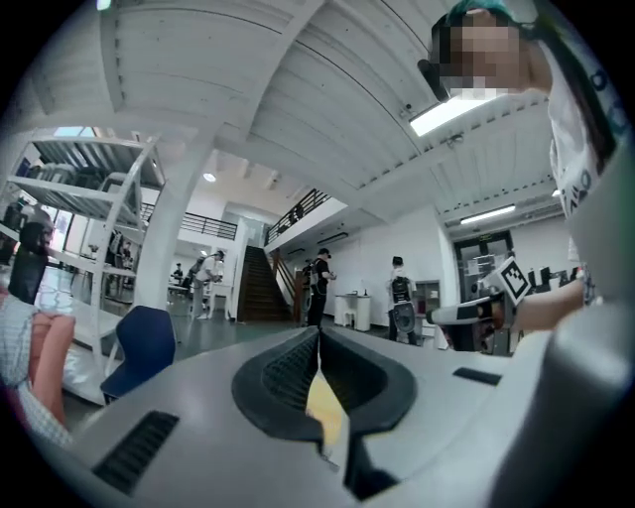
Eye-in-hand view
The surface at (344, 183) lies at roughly 2.5 m from the camera.
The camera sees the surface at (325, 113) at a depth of 1.3 m.
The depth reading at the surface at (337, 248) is 4.6 m.
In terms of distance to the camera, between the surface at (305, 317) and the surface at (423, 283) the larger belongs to the surface at (305, 317).
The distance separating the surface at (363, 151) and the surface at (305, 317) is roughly 3.8 m.
